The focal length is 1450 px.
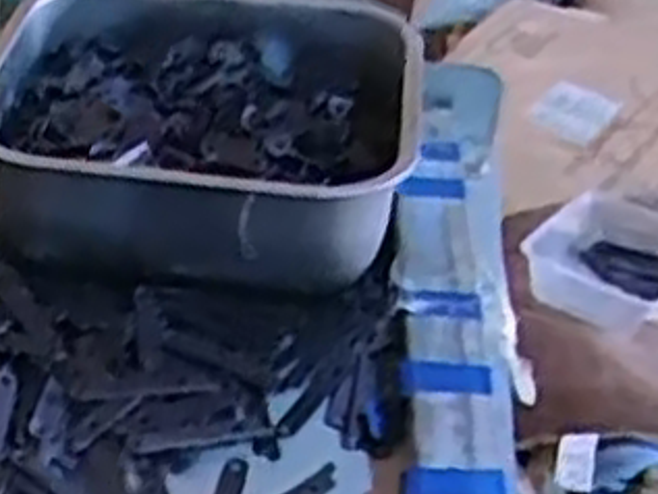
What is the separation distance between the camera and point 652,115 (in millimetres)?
2056

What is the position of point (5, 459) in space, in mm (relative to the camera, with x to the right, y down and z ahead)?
(-111, 73, 485)

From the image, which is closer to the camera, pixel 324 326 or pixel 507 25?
pixel 324 326

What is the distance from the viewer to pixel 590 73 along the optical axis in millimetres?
2189

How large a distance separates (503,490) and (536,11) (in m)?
1.891

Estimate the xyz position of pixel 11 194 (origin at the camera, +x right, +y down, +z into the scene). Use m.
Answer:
(-0.121, -0.020, 0.544)

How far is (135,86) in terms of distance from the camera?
62.3 centimetres

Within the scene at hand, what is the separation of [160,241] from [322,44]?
0.164 m

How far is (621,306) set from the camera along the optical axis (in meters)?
1.080

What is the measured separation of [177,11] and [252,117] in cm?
10.4

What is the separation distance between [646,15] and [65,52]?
1.772 meters

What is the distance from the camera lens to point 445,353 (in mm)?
538

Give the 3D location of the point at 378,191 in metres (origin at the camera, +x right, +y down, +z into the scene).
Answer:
(0.018, -0.020, 0.536)

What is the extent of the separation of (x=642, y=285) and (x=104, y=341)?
703 mm

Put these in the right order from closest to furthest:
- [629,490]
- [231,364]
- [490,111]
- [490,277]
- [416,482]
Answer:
[416,482] < [231,364] < [490,277] < [490,111] < [629,490]

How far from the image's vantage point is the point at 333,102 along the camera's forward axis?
661 mm

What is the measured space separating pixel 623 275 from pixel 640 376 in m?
0.135

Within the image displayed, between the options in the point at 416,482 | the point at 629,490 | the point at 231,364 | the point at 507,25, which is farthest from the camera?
the point at 507,25

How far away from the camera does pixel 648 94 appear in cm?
209.3

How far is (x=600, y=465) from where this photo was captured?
1.010 meters

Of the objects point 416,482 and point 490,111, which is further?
point 490,111

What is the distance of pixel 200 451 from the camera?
19.61 inches

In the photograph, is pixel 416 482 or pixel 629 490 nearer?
pixel 416 482
